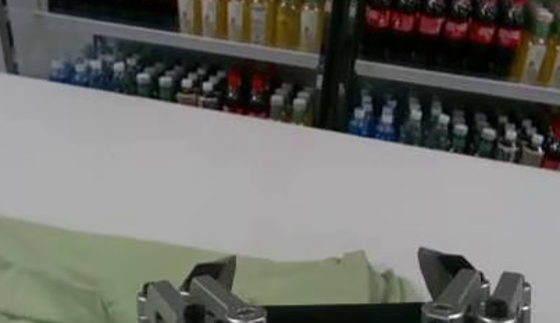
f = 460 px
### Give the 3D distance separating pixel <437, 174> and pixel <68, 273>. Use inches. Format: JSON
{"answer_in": 15.7}

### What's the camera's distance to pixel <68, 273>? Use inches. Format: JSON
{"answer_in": 14.1}

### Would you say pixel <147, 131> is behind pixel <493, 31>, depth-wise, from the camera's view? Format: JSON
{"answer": false}

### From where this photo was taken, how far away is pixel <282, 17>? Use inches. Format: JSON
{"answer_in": 51.8}

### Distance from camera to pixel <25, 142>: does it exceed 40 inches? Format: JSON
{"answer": false}

